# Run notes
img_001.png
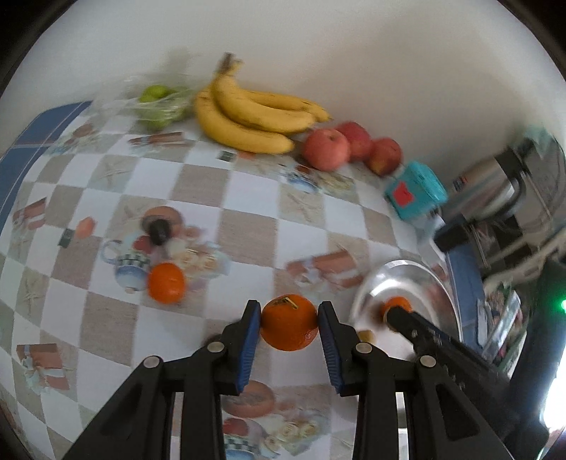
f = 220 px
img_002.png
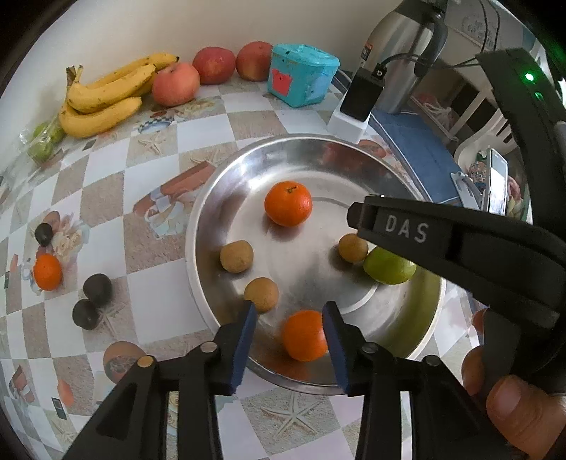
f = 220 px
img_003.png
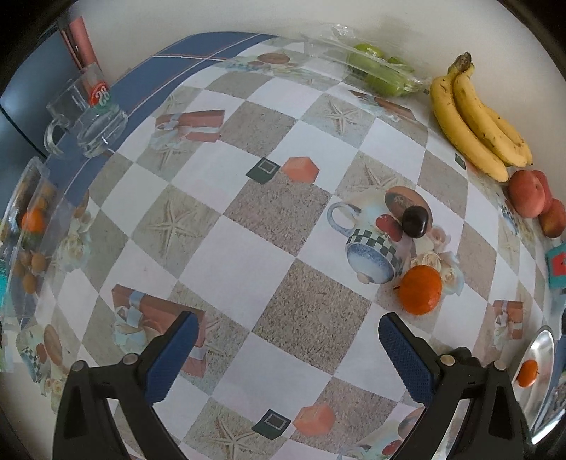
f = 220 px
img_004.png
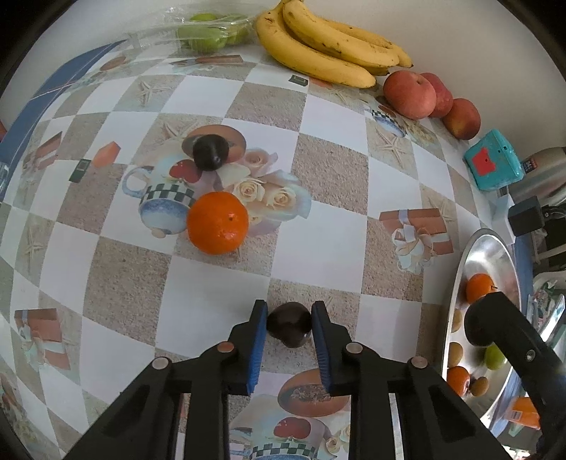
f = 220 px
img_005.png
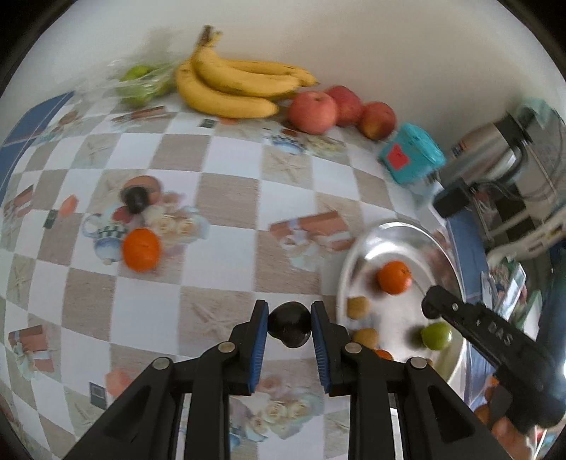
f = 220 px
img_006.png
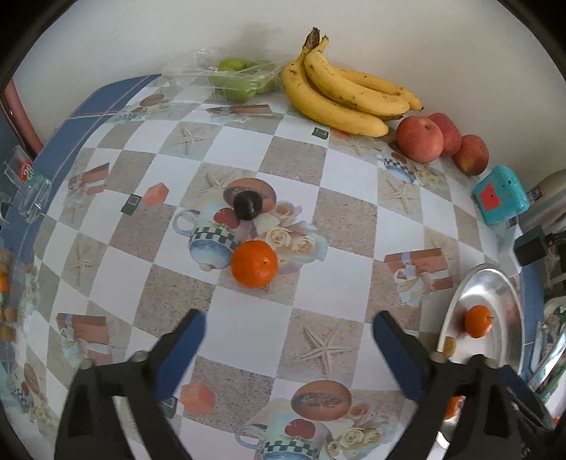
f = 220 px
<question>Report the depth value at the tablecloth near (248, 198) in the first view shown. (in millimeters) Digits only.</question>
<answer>258</answer>
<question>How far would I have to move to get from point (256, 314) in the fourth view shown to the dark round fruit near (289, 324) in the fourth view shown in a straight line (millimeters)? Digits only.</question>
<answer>21</answer>
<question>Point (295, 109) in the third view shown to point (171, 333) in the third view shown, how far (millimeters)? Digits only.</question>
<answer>226</answer>
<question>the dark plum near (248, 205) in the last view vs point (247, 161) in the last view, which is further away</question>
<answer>point (247, 161) in the last view</answer>
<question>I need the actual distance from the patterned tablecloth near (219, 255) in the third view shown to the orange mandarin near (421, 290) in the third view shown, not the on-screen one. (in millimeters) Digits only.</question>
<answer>147</answer>
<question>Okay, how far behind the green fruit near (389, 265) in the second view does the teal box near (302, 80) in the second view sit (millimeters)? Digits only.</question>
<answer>56</answer>
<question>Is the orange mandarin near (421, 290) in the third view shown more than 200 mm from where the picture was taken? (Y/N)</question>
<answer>N</answer>
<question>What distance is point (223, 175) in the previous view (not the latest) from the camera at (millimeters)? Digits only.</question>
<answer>224</answer>
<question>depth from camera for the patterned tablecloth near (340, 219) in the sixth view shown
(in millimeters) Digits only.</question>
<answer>210</answer>
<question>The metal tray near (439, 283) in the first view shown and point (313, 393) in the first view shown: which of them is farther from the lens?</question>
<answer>metal tray near (439, 283) in the first view shown</answer>
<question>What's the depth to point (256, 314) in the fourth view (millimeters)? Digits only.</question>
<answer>106</answer>
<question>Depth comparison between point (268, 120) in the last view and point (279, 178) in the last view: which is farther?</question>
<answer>point (268, 120) in the last view</answer>
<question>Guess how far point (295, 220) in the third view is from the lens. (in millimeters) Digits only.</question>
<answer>166</answer>
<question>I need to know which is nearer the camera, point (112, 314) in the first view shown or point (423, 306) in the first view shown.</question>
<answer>point (112, 314) in the first view shown</answer>
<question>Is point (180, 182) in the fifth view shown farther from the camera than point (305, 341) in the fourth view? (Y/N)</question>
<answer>Y</answer>
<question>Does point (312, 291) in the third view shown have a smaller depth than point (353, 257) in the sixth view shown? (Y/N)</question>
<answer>Y</answer>
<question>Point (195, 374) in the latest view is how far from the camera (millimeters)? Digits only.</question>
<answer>146</answer>
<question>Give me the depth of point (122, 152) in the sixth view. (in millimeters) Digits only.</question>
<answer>211</answer>
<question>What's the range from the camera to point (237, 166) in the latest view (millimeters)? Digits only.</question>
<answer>220</answer>
